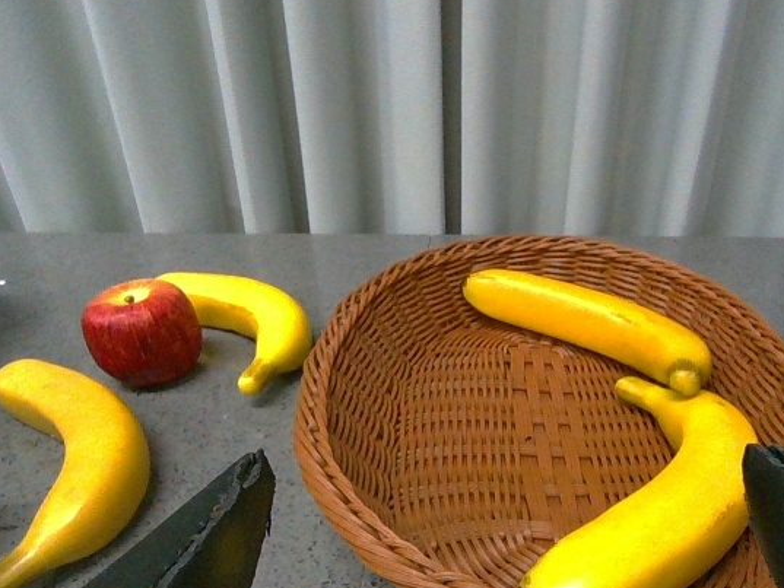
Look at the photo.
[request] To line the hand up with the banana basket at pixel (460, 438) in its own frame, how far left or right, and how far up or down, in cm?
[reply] To line the gripper up with the banana basket at pixel (460, 438) in its own frame, it should move 0.1 cm to the right and 14.6 cm down.
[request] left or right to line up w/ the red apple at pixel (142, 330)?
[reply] To reach the red apple at pixel (142, 330), the hand has to go left.
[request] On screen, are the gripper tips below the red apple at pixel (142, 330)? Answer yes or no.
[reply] Yes.
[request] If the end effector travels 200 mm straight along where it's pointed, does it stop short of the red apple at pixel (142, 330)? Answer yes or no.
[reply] Yes
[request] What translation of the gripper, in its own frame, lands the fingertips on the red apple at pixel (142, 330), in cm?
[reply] In the end effector's own frame, reaching the red apple at pixel (142, 330) takes a move of 20.0 cm to the left, 11.1 cm down and 24.3 cm forward.
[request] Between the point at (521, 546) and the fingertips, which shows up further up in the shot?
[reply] The fingertips are further up in the shot.
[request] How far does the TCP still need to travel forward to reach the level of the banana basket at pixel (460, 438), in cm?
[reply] Along the gripper's pointing direction, the banana basket at pixel (460, 438) lies ahead of the fingertips by 18.2 cm.
